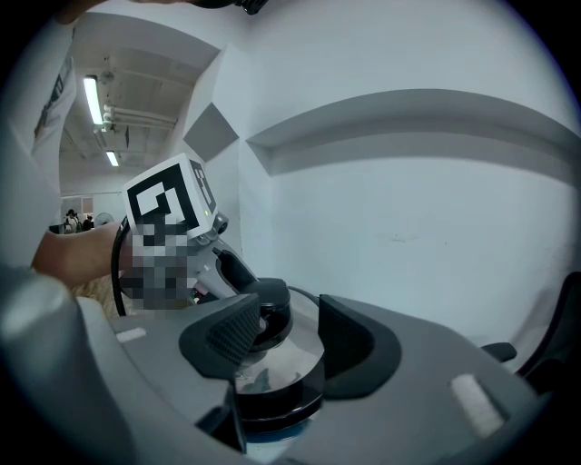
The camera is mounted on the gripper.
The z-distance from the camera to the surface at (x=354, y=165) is 46.2 cm.
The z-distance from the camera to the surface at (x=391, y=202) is 40.5 cm.
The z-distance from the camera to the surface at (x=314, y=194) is 57.0 cm.
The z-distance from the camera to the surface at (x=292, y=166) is 61.4 cm.
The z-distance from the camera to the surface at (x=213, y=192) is 70.0 cm.
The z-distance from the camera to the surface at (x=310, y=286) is 61.9 cm.
